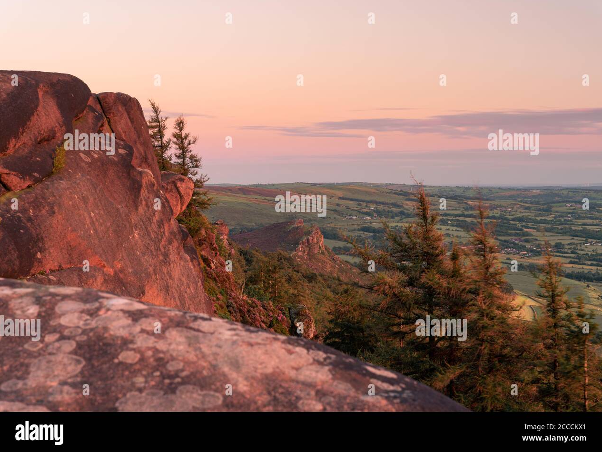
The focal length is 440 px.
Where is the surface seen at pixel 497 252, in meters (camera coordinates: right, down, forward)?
(10.02, 1.36, 22.44)

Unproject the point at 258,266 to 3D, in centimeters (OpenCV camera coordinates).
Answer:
(-649, 613, 6743)

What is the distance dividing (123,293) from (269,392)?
12.5m

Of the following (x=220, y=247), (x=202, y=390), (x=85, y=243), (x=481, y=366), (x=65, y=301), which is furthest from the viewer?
(x=220, y=247)

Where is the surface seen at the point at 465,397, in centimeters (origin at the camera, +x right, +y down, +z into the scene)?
(728, 760, 1946)

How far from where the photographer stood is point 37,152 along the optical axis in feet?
44.6

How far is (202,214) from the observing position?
45621 mm

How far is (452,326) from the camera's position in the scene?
21.0 m

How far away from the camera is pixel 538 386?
803 inches

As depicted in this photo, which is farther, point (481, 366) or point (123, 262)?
point (481, 366)

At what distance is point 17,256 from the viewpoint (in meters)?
10.6

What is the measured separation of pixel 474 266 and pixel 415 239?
354 cm

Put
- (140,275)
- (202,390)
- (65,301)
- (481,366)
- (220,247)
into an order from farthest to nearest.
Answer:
(220,247) → (481,366) → (140,275) → (65,301) → (202,390)

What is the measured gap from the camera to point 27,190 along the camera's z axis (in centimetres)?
1221

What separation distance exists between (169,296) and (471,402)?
14306 millimetres

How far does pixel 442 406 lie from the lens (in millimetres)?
3649

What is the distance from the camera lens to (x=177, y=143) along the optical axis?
52.1 meters

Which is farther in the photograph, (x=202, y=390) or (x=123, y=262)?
(x=123, y=262)

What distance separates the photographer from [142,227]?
18278 mm

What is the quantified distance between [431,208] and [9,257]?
21174 millimetres

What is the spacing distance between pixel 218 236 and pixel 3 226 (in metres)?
43.3

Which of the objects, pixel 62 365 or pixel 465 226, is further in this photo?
pixel 465 226

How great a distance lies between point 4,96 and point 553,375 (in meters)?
24.0
